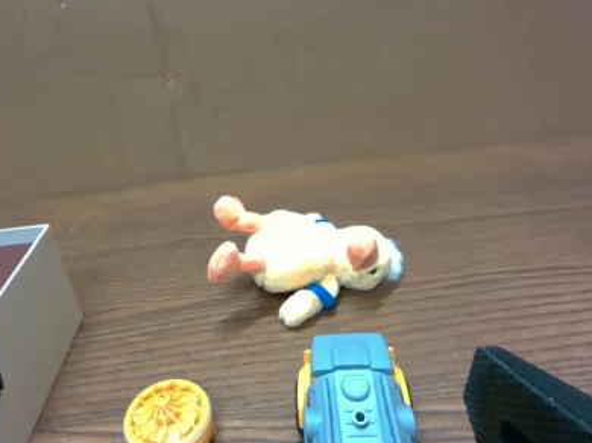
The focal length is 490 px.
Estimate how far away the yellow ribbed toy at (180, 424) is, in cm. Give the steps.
True span: about 5.2 cm
Opposite edges: (125, 424), (214, 424)
Span in pixels = 214 - 125 = 89 px
Distance from the camera = focal length * true span / span in pixels = 490 * 5.2 / 89 = 28.6 cm
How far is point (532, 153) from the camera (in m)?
0.564
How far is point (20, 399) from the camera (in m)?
0.309
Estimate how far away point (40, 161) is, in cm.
63.6
